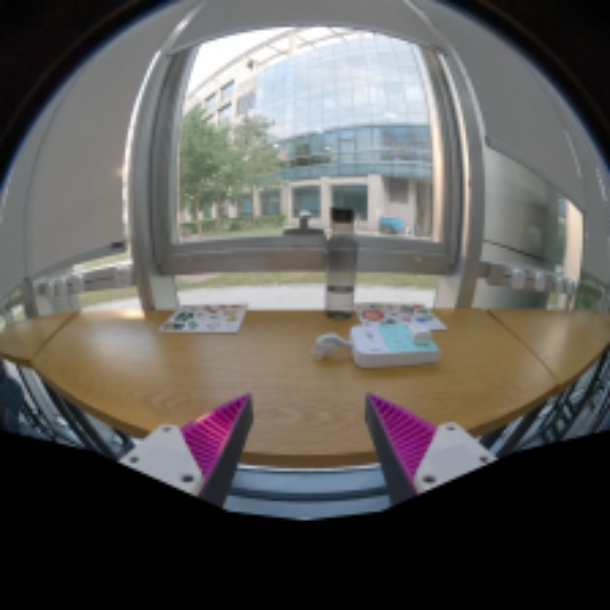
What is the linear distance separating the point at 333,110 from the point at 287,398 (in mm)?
654

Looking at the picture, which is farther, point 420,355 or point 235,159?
point 235,159

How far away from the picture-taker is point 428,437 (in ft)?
0.291

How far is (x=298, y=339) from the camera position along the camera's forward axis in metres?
0.429

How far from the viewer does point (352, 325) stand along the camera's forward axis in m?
0.470

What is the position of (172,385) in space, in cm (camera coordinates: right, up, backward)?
(-19.6, -12.0, -29.8)

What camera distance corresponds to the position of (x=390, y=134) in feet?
1.560

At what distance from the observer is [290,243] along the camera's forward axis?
22.04 inches

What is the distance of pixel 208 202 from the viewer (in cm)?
56.4

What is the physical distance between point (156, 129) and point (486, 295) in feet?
4.186

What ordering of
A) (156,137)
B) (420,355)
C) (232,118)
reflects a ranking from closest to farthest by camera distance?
(420,355) < (156,137) < (232,118)

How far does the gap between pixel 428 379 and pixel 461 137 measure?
0.575m

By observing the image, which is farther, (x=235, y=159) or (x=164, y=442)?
(x=235, y=159)

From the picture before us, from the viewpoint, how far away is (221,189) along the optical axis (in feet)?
1.805

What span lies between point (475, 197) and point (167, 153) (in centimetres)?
78.3

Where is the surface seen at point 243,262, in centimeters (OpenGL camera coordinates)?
(-15.1, 10.1, -56.5)

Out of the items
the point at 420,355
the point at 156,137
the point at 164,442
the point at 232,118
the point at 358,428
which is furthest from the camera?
the point at 232,118

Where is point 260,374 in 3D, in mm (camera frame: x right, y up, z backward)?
(-66, -103, -335)

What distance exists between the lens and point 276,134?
49.3cm

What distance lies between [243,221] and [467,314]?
0.625 metres

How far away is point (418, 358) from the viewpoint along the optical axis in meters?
0.329

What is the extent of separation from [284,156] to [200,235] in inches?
12.20

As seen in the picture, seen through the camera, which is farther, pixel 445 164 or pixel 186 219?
pixel 186 219
